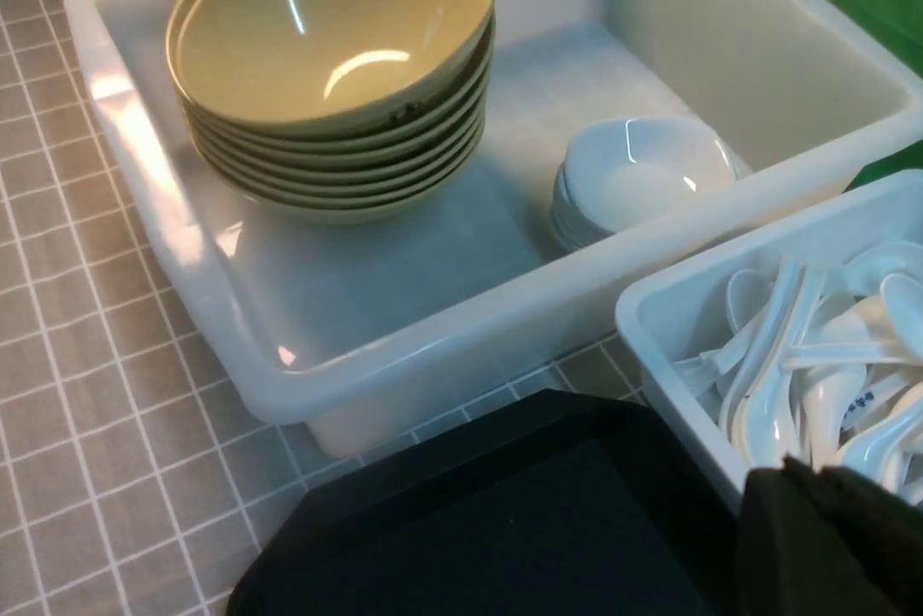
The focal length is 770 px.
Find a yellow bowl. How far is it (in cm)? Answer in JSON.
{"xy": [317, 67], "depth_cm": 59.8}
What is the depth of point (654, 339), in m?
0.531
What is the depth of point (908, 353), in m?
0.490
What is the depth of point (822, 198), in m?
0.560
